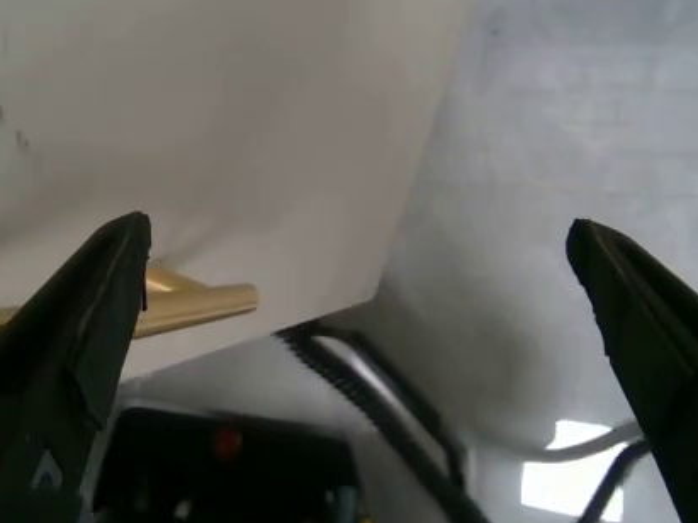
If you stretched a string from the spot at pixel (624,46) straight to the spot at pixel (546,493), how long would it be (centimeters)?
57.9 cm
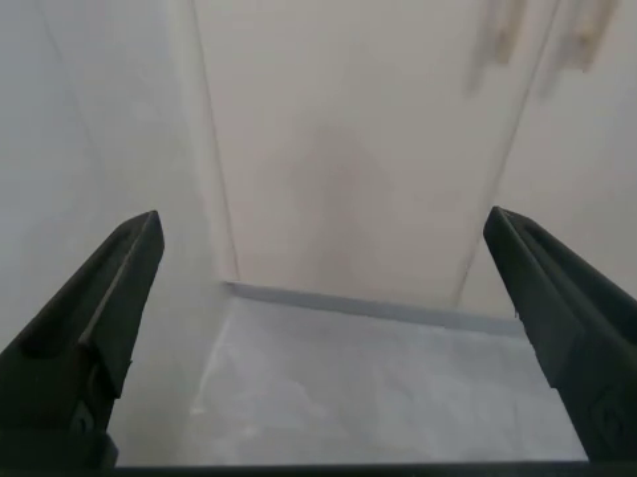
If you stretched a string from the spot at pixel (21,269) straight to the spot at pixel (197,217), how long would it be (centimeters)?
32.6 cm
